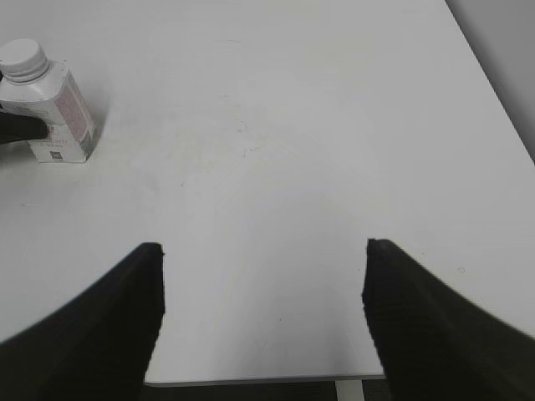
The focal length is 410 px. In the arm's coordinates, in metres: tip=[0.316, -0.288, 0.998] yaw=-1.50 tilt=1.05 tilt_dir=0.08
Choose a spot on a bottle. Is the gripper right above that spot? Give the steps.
Bottle: pixel (38, 85)
Spot straight below the gripper: below the image
Offset right in the image ~ -0.200 m
Offset up in the image ~ 0.245 m
Image right, in the arm's axes = (cos(yaw), sin(yaw)) = (cos(-1.50), sin(-1.50)) = (0.071, -0.997)
Image up, in the arm's axes = (-sin(yaw), cos(yaw)) = (0.997, 0.071)
Move = offset right * image right + offset up * image up = -0.200 * (0.071, -0.997) + 0.245 * (0.997, 0.071) = (0.230, 0.217) m
Goal = tip + move = (0.316, -0.288) + (0.230, 0.217) = (0.546, -0.071) m
Length of the move = sqrt(0.230**2 + 0.217**2) = 0.316 m
Lined up (within 0.02 m)? 0.316 >= 0.02, so no
